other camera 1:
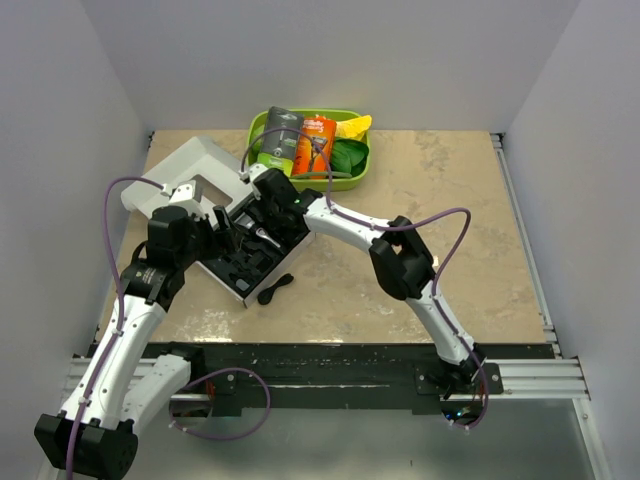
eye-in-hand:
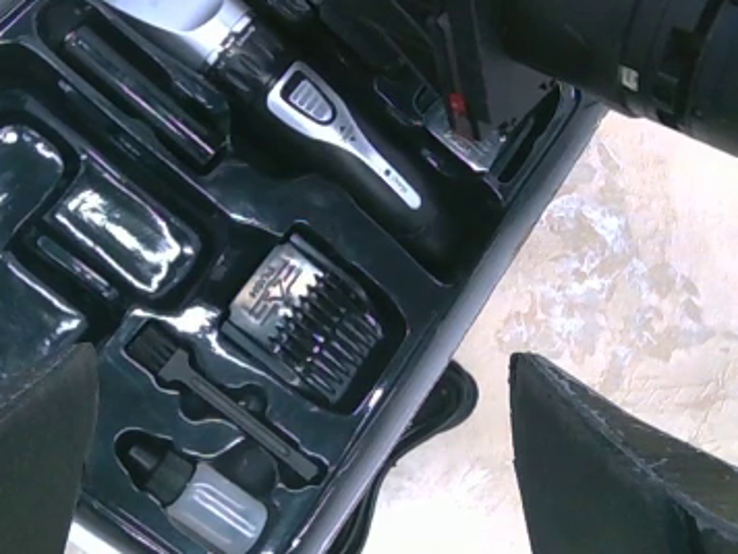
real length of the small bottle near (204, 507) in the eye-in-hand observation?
about 5.4 cm
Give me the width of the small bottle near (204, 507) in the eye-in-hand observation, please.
about 2.2 cm
